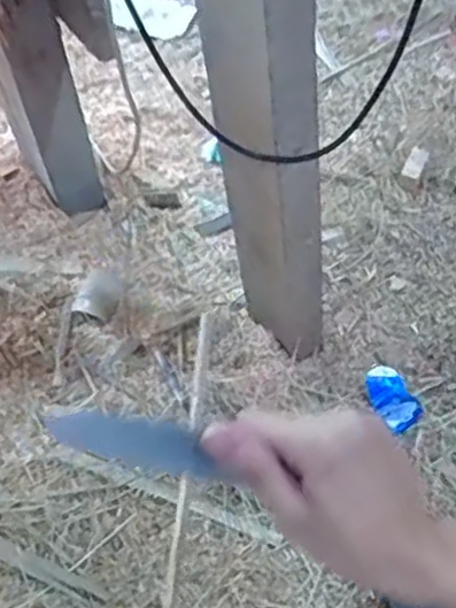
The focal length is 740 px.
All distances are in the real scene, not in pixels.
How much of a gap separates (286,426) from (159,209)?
3.325 ft

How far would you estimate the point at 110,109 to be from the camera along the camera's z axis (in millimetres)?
1541

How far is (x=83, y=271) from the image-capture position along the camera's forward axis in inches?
49.07

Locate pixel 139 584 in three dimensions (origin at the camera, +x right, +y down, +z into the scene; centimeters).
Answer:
(-11.5, 36.4, 93.5)

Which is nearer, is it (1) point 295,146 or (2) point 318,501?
(2) point 318,501

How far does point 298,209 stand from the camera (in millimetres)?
896

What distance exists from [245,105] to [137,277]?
48.1 centimetres

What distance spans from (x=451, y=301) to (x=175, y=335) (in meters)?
0.449

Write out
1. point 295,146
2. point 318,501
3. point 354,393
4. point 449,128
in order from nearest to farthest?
point 318,501 < point 295,146 < point 354,393 < point 449,128

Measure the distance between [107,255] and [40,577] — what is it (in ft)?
1.767

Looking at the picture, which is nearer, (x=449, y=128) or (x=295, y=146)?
(x=295, y=146)

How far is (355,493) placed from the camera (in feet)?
1.164

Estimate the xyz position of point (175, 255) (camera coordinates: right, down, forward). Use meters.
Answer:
(-0.081, -0.070, 1.283)

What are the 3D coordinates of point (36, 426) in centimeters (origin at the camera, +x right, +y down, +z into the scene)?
(-26.9, 18.1, 108.9)

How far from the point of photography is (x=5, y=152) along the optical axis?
139.5 centimetres

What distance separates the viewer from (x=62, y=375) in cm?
113.6

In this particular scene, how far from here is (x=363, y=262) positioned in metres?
1.253

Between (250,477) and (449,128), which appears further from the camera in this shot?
(449,128)

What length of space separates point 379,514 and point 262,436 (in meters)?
0.072

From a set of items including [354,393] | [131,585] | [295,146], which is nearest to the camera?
[295,146]

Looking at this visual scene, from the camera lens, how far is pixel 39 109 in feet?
3.841

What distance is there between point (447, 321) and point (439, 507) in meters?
0.332

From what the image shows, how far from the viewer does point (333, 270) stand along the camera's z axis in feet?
4.031
